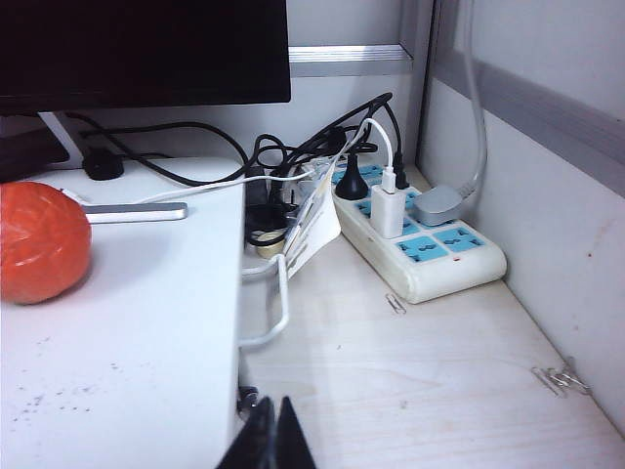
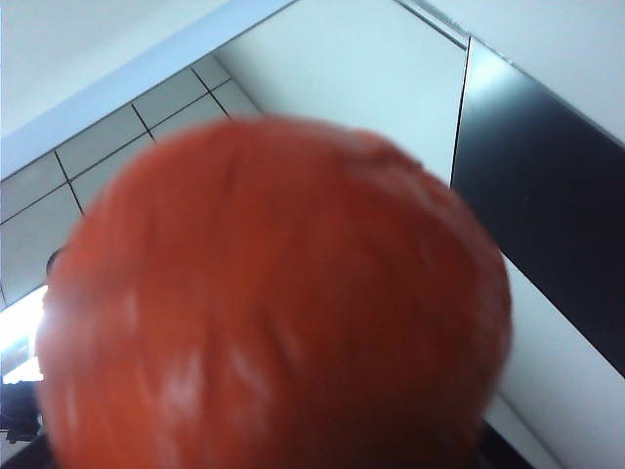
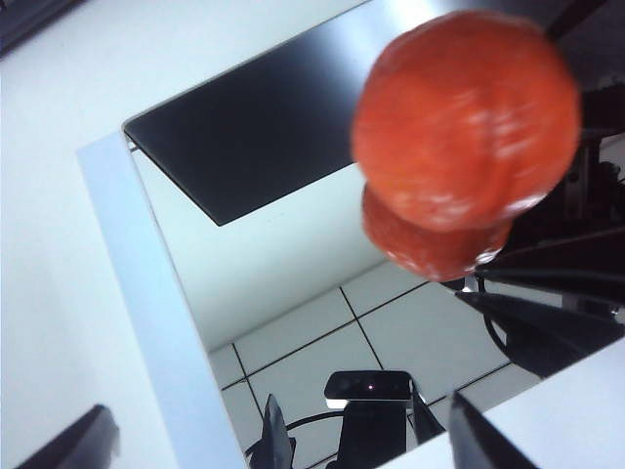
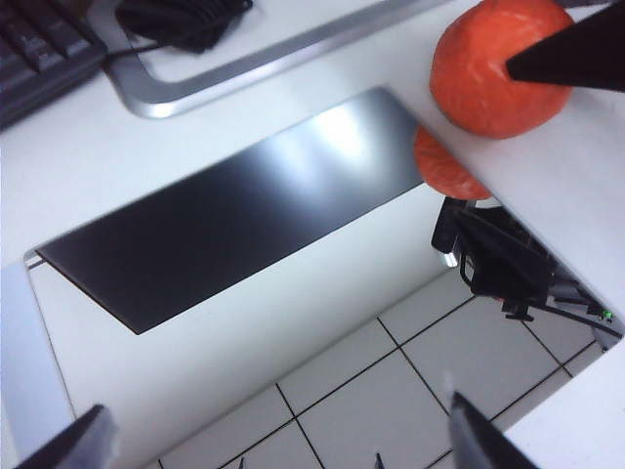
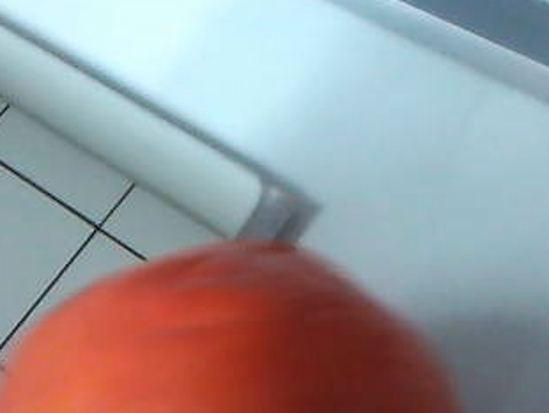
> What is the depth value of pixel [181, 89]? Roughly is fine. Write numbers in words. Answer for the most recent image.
twenty centimetres
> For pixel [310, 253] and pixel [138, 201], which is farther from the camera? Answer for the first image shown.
pixel [138, 201]
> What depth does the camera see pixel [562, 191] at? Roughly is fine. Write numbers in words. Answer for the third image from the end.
twenty centimetres
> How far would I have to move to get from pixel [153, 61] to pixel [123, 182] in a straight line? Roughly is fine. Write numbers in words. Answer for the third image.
eight centimetres
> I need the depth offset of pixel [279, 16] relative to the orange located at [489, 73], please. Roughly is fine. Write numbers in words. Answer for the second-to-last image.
twelve centimetres
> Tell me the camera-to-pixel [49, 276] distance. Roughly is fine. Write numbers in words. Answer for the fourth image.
twenty-three centimetres
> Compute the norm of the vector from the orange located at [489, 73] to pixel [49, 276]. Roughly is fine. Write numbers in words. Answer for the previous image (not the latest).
twenty-four centimetres
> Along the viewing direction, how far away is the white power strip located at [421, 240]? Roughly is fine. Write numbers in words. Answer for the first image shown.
forty-one centimetres
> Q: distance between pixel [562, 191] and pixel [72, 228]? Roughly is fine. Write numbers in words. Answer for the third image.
twenty-three centimetres
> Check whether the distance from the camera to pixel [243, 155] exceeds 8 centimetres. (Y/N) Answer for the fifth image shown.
Y
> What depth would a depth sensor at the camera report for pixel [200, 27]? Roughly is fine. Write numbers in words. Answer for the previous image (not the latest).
thirty centimetres
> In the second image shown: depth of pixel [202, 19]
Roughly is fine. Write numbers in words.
twenty centimetres
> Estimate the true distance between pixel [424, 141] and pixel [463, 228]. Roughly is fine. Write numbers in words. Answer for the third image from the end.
three centimetres
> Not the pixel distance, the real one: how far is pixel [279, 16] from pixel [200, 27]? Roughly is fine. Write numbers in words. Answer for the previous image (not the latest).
seven centimetres
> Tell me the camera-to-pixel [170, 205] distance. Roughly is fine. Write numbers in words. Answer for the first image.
forty centimetres
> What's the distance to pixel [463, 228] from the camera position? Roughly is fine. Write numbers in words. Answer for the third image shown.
fourteen centimetres
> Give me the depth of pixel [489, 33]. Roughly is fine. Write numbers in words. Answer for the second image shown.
sixteen centimetres
